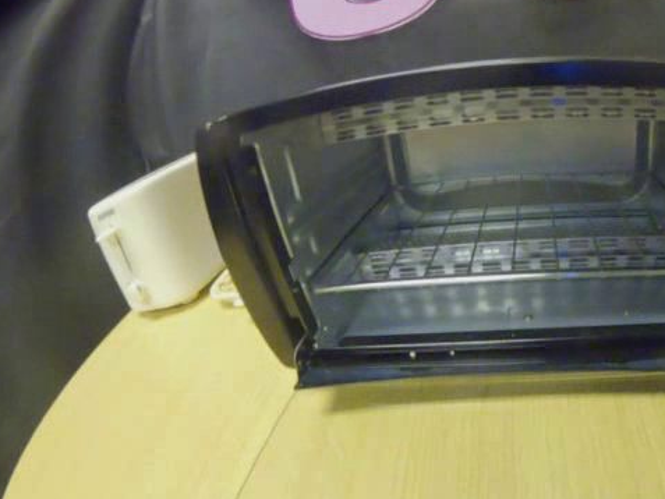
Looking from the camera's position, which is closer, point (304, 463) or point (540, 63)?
point (540, 63)

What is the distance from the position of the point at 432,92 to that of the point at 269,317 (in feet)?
0.557

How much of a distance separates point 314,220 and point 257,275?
5.4 cm

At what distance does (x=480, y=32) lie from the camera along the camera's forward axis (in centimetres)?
57.3

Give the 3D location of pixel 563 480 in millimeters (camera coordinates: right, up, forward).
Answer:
(104, -127, 171)

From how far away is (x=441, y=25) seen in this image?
1.930 ft

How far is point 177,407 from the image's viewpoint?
35.5 centimetres

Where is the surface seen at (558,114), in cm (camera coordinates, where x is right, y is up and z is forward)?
(8.6, 6.9, 17.0)

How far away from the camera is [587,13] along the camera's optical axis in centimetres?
50.0

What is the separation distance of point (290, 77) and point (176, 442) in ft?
2.013

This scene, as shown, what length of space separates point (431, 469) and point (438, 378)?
0.060 m

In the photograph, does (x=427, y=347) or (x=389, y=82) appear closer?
(x=389, y=82)

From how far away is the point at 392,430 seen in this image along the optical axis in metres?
0.247

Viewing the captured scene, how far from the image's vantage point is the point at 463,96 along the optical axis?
0.586 feet

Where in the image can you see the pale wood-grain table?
(127, 491)

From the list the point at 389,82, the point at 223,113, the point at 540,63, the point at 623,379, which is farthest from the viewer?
the point at 223,113

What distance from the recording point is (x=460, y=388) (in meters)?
0.257

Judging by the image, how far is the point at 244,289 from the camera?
0.272 m
